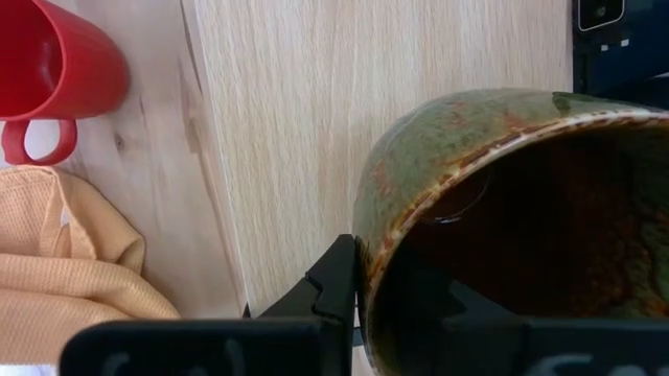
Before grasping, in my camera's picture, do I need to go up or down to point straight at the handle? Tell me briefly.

Up, toward the handle.

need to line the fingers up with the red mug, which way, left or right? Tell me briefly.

Left, that's it.

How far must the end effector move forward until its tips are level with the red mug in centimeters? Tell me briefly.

Something like 13.2 cm.

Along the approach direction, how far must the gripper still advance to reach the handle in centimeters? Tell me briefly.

Estimated 13.3 cm.

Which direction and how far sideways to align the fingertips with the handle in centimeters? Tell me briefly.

Probably 23.2 cm left.

